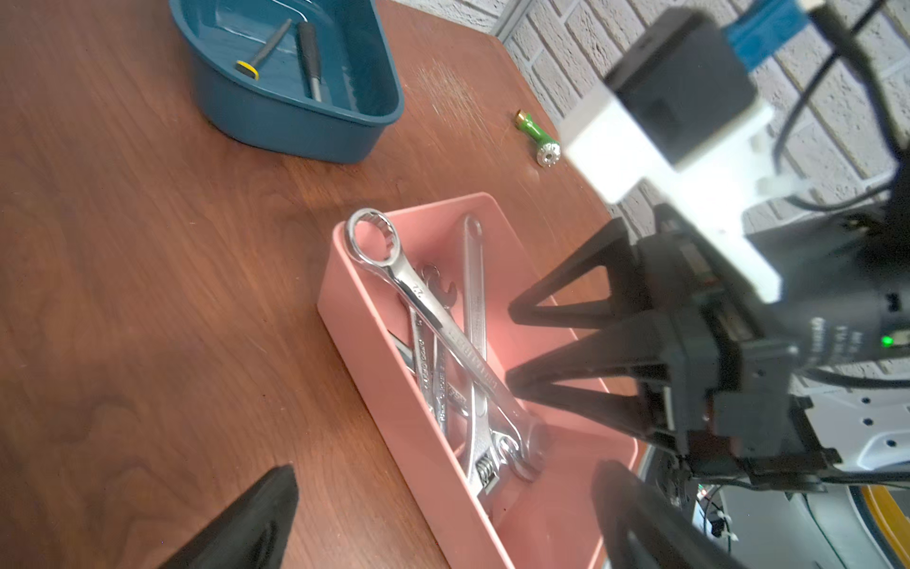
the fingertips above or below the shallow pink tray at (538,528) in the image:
Above.
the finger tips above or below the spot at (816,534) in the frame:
Above.
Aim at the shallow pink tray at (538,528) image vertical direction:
Down.
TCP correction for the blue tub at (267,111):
Left 13.3 centimetres and up 9.0 centimetres.
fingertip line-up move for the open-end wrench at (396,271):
Left 3.4 centimetres and up 0.6 centimetres.
